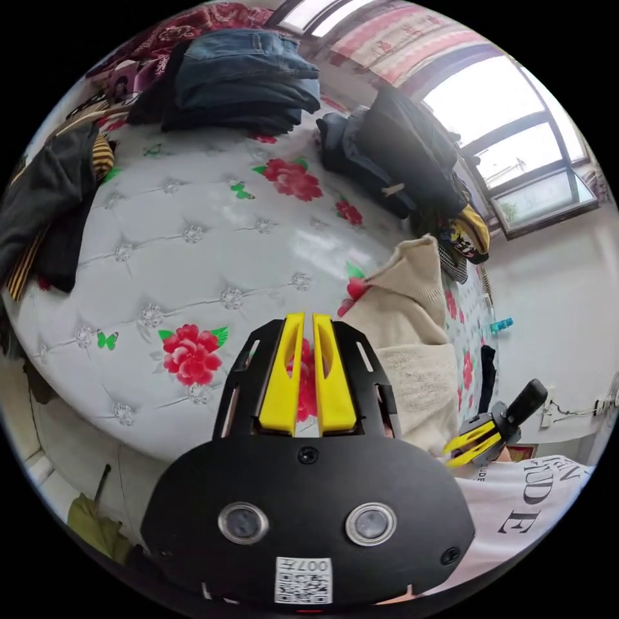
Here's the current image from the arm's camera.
The range from the camera to the surface at (193, 216) is 29.8 cm.
The surface at (200, 433) and the surface at (205, 331) sit about 18.2 cm from each other.
Going straight from the surface at (463, 249) to the surface at (324, 307) covers 75.6 cm.
The distance between the lens and the surface at (205, 331) is 28.4 cm.
Along the camera's viewing axis, the surface at (463, 249) is 62.7 cm out.
